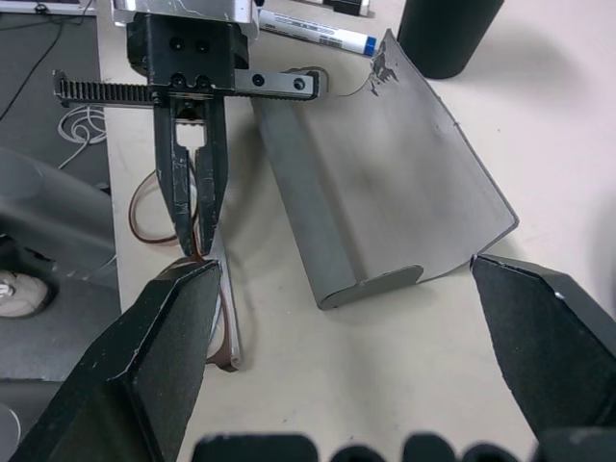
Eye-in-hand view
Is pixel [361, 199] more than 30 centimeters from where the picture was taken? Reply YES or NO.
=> NO.
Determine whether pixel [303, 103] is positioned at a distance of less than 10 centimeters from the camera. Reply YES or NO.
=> NO.
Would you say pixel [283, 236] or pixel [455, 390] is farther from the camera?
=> pixel [283, 236]
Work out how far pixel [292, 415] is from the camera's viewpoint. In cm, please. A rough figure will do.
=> 16
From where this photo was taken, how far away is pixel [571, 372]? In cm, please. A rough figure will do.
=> 7
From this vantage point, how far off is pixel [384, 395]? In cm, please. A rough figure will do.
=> 17
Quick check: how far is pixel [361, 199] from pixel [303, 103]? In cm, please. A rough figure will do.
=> 6
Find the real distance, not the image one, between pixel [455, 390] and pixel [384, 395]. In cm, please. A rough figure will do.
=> 3
